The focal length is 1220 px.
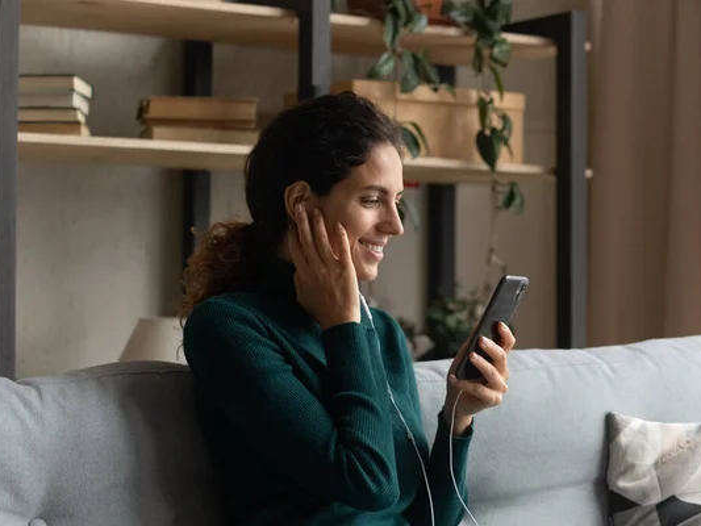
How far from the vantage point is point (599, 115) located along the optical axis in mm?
3442

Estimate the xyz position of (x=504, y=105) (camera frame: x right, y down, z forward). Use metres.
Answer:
(0.37, -0.38, 2.96)

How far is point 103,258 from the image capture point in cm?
291

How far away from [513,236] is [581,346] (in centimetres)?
68

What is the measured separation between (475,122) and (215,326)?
160 centimetres

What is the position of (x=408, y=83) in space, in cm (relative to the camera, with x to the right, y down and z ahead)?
(13, -40, 273)

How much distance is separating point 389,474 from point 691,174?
200cm

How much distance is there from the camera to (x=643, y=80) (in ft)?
11.0

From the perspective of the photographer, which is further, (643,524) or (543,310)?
(543,310)

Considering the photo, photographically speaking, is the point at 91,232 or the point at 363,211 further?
the point at 91,232

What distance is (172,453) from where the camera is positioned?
1470 millimetres

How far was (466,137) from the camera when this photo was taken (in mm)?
2883

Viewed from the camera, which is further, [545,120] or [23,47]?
[545,120]

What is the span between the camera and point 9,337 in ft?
7.15

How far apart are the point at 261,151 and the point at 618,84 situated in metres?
2.04

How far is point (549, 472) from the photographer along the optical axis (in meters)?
1.92

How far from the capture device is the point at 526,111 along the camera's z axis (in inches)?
140

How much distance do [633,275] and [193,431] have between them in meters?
2.13

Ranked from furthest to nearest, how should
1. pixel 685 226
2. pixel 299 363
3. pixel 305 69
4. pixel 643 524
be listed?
pixel 685 226, pixel 305 69, pixel 643 524, pixel 299 363

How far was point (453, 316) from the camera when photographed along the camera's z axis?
3012 millimetres

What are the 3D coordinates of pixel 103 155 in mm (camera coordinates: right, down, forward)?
(-528, -229, 2607)

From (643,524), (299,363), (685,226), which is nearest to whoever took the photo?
(299,363)

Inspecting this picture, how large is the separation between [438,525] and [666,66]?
79.6 inches
